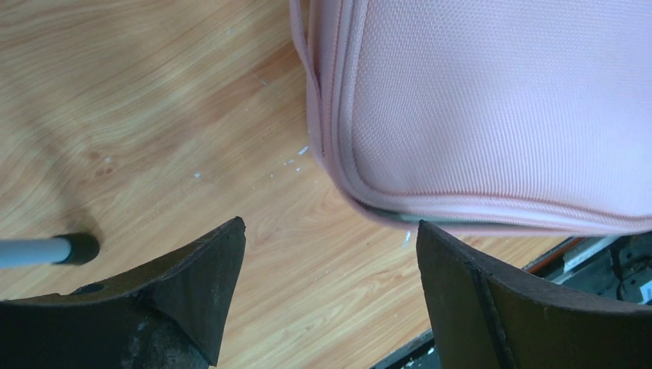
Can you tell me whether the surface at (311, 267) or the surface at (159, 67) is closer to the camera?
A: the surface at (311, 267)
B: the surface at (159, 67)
B: the surface at (159, 67)
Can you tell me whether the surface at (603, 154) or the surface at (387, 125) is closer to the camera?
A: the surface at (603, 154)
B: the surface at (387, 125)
B: the surface at (387, 125)
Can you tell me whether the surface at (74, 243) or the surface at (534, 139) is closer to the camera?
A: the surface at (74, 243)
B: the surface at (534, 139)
B: the surface at (534, 139)
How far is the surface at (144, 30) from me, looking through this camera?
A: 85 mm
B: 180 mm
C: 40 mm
B: 180 mm
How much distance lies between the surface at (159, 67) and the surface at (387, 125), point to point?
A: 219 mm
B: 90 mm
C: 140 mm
C: 140 mm
